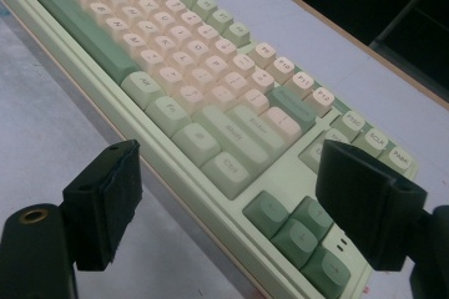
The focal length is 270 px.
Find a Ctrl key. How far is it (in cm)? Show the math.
Pixel: (225, 171)
Edge pixels: (212, 158), (241, 189)
Size in the image = √((241 − 212)² + (189 − 158)²) = 42 px
Physical size ≈ 2.1 cm
Distance from the camera = focal length × physical size / size in the image = 270 × 2.1 / 42 = 13.5 cm
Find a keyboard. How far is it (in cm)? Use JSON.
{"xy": [231, 116], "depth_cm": 16.6}
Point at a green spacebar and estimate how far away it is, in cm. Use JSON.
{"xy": [106, 52], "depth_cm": 16.4}
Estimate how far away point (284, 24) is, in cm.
35.4
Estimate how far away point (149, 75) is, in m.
0.17
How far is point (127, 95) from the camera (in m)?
0.16
